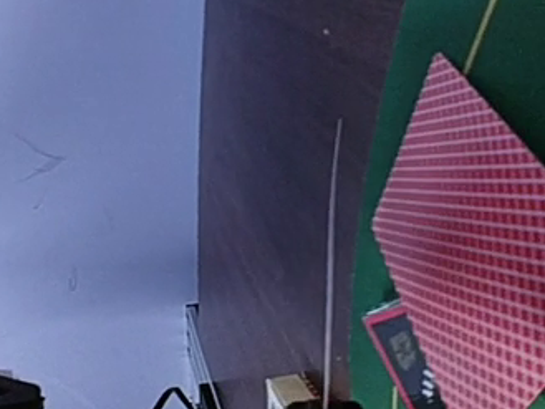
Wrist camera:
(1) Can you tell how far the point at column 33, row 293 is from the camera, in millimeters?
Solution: It's 635 millimeters away.
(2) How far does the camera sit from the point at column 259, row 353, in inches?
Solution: The depth is 14.9 inches.
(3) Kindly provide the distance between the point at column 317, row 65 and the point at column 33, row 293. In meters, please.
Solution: Looks like 0.532 meters.
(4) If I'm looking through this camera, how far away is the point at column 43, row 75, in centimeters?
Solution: Somewhere near 51.6 centimeters.
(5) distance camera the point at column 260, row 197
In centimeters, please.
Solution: The camera is 33.8 centimeters from the point at column 260, row 197.
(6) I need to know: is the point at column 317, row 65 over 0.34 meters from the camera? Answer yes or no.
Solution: No.
